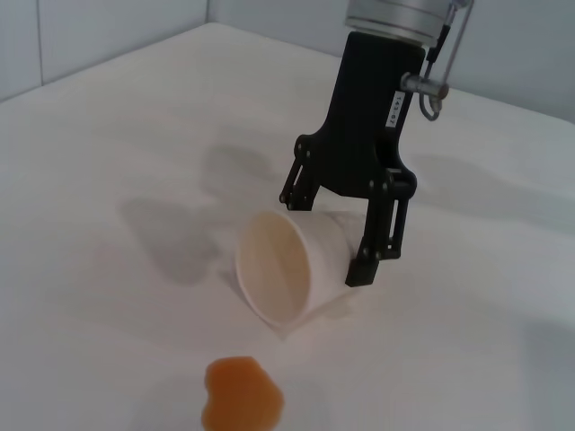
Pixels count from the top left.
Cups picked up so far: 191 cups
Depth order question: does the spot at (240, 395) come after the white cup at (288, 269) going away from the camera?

no

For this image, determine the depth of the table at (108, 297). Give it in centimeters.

34.9 cm

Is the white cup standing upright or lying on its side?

Lying on its side

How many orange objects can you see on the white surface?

One

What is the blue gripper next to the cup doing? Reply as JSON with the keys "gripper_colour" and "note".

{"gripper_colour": "black", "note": "The gripper is not blue; it is black, with its fingers around the white cup."}

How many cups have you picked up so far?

191 cups

